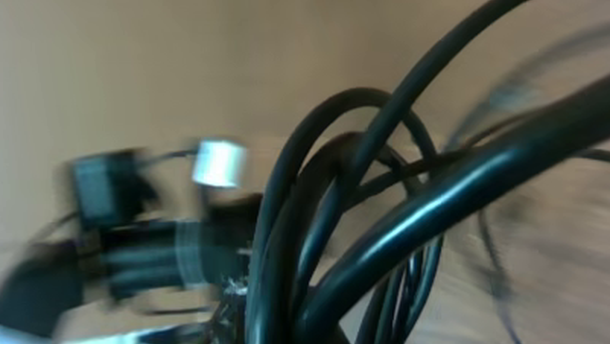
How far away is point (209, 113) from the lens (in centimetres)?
105.8

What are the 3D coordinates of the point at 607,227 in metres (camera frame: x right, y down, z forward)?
(0.189, 0.034, 0.316)

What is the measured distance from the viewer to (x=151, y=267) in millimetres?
417

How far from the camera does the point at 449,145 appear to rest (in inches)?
17.88

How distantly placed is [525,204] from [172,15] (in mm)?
839

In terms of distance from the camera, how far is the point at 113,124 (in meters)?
0.985

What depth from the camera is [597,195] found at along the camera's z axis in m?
0.321

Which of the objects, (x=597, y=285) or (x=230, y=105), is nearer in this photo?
(x=597, y=285)

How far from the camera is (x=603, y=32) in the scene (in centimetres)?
30.4

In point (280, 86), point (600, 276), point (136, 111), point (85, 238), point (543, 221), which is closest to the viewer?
point (600, 276)

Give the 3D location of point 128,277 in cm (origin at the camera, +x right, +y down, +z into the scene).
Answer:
(-14.8, 8.8, 41.8)

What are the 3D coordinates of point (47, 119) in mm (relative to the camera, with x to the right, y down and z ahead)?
(-501, -102, 939)

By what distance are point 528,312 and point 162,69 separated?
840 mm

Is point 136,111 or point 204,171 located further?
point 136,111

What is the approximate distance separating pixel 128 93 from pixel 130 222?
638mm

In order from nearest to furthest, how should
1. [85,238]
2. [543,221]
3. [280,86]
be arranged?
1. [543,221]
2. [85,238]
3. [280,86]

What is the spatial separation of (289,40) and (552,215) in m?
0.575

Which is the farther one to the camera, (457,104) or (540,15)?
(457,104)

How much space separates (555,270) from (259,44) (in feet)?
2.520

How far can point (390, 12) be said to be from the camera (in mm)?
529

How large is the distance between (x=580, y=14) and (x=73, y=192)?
0.402 meters

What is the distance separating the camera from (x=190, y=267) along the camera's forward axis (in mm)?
416

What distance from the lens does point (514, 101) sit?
0.376 m
